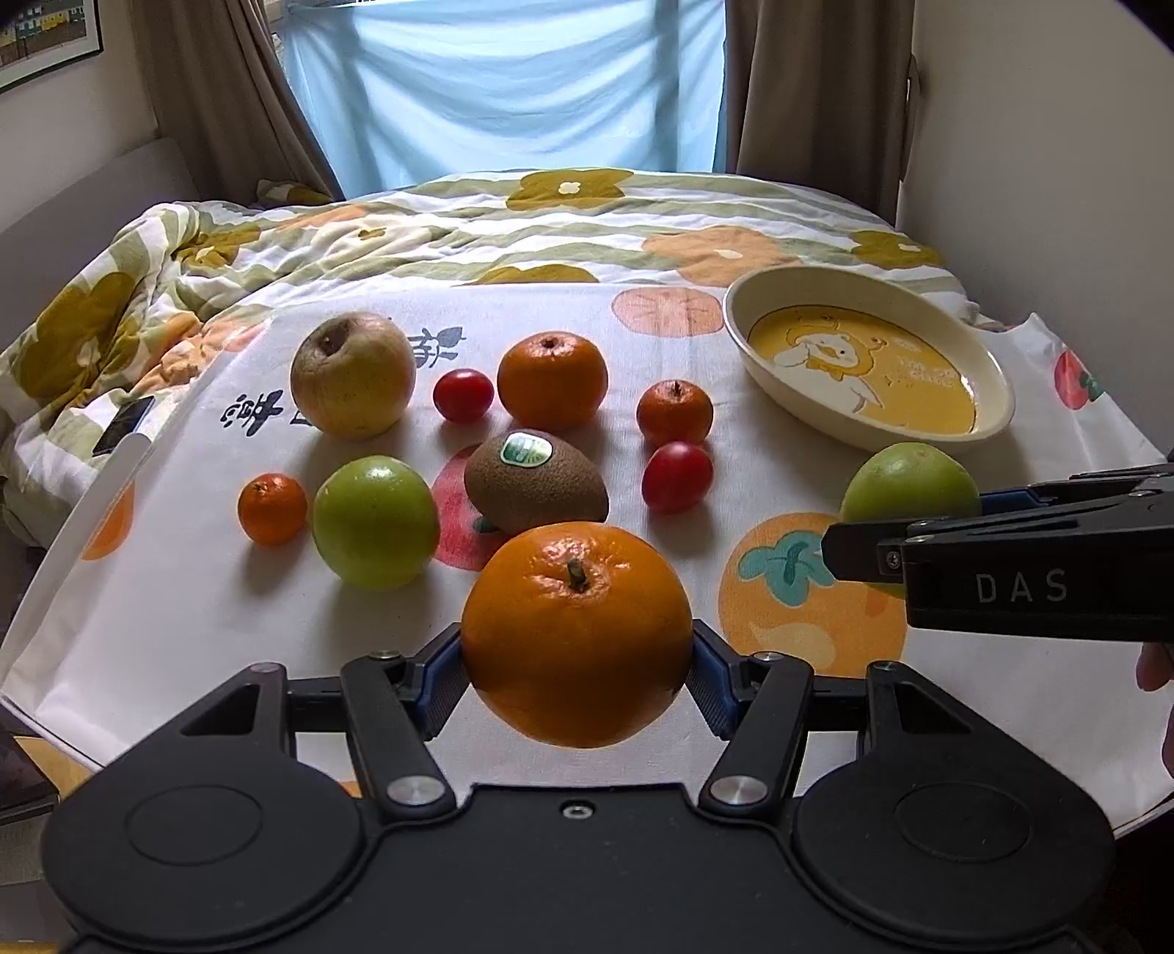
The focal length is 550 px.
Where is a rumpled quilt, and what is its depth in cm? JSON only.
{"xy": [219, 249], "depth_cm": 96.8}
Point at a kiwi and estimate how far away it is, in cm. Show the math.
Pixel: (535, 481)
Endpoints: (466, 491), (597, 470)
Size in the image = √((597 − 466)² + (491 − 470)²) = 133 px
True size ≈ 5.7 cm
Depth = focal length × true size / size in the image = 550 × 5.7 / 133 = 23.6 cm
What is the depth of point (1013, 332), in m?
0.358
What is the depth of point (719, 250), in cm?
85.3
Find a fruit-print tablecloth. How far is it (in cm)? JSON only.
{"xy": [219, 609], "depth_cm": 22.3}
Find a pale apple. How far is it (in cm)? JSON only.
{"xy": [352, 374], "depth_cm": 25.6}
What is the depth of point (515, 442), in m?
0.233
